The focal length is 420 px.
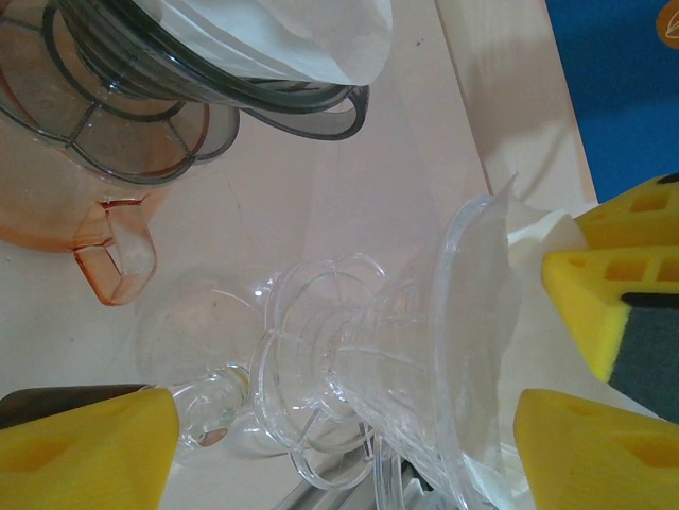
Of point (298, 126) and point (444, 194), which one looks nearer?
point (298, 126)

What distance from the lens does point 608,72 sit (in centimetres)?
54.3

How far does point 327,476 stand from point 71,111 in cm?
28.2

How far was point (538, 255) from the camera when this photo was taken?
13.5 cm

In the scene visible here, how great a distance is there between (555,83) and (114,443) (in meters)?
0.672

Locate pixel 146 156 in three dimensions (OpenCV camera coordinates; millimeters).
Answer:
(-70, -35, 151)

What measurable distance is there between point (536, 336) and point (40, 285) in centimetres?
21.5

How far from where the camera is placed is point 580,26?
1.790 ft

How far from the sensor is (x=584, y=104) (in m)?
0.568

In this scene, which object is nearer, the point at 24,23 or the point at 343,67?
the point at 343,67

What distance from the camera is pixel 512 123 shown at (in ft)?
2.065

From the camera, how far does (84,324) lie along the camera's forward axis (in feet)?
0.681

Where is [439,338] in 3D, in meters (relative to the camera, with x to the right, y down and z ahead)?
(0.024, 0.020, 0.099)

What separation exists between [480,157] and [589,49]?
0.191m

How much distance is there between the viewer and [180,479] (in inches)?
9.00

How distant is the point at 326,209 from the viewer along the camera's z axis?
0.354 metres

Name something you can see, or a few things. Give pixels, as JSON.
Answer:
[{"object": "clear glass dripper", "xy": [382, 362]}]

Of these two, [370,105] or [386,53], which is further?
[370,105]
